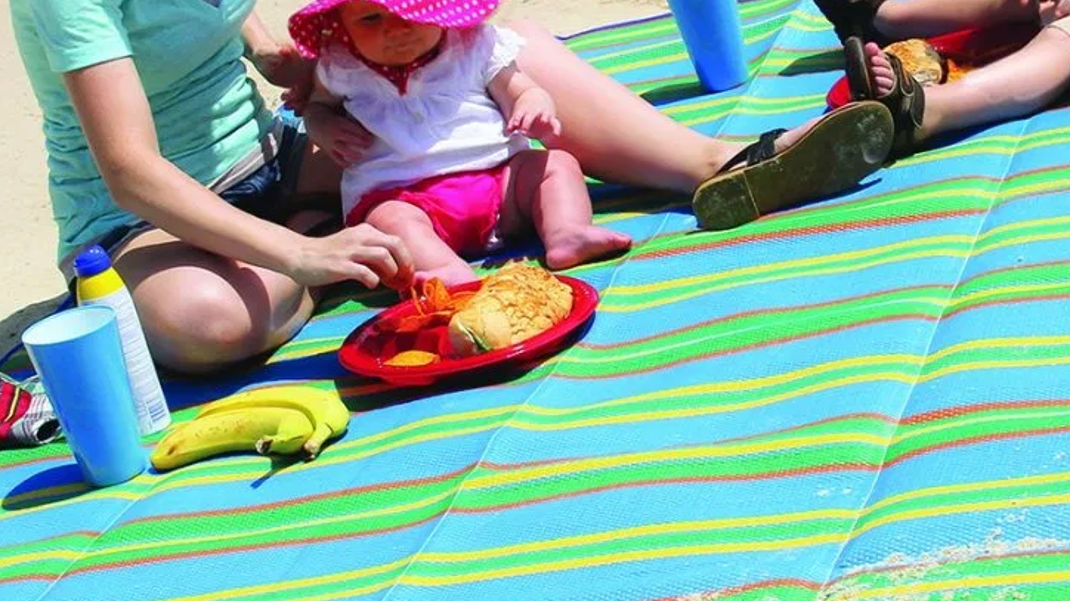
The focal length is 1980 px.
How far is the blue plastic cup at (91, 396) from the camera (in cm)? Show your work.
Opposite edges: (61, 311), (133, 476)
Real span ~ 33.4 cm
Span in the image = sqrt((133 - 61)**2 + (476 - 311)**2) = 180 px
Depth = focal length * real span / span in the image = 1980 * 33.4 / 180 = 367.4 cm
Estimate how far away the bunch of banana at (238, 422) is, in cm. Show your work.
Opposite edges: (156, 443), (347, 427)
Real span ~ 36.0 cm
Span in the image = sqrt((347 - 156)**2 + (443 - 427)**2) = 192 px
Depth = focal length * real span / span in the image = 1980 * 36.0 / 192 = 371.2 cm
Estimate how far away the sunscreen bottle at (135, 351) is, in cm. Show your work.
Opposite edges: (81, 251), (166, 427)
Real span ~ 37.0 cm
Span in the image = sqrt((166 - 81)**2 + (427 - 251)**2) = 195 px
Depth = focal length * real span / span in the image = 1980 * 37.0 / 195 = 375.7 cm
